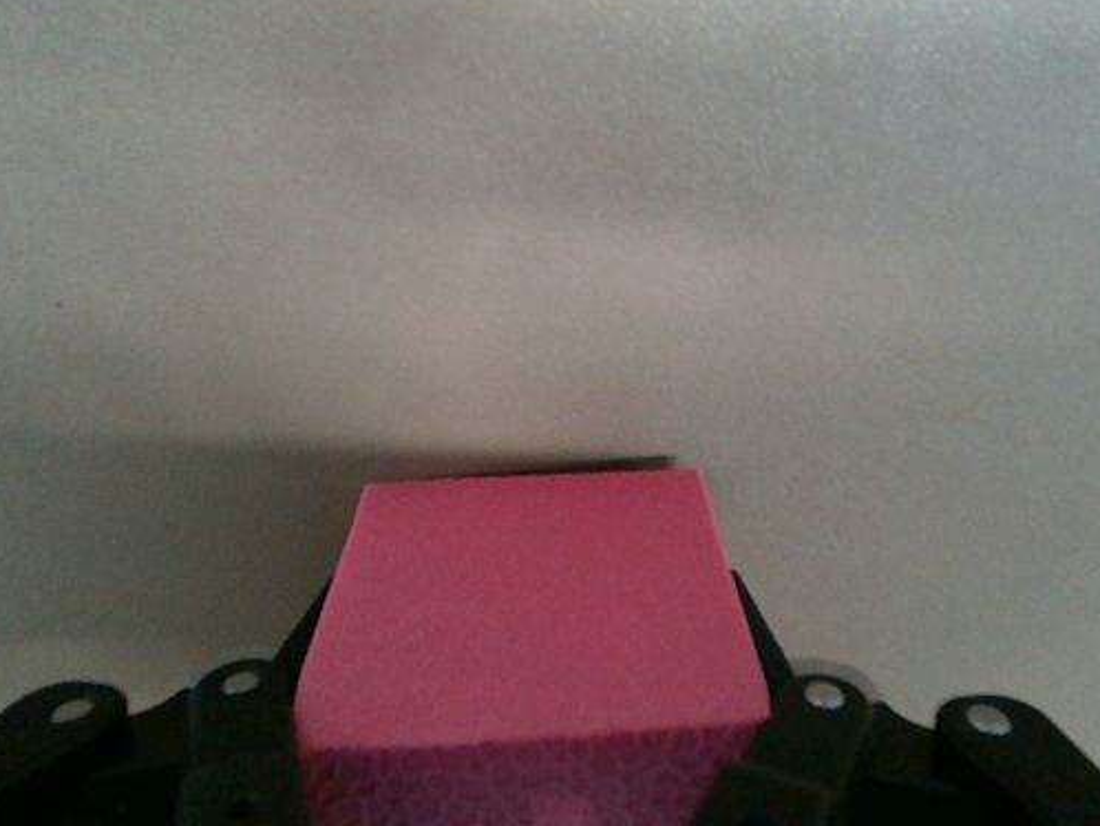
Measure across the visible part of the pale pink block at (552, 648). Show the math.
Real span ≈ 5.8 cm
Edge pixels: (310, 648), (752, 648)
Span in the image = 752 - 310 = 442 px
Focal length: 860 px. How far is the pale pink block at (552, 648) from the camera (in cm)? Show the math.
Depth = focal length * real span / span in the image = 860 * 5.8 / 442 = 11.3 cm
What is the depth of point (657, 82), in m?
0.133
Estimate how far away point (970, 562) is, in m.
0.178
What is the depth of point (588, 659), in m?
0.111
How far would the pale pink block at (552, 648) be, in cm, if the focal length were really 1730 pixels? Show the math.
Depth = focal length * real span / span in the image = 1730 * 5.8 / 442 = 22.7 cm
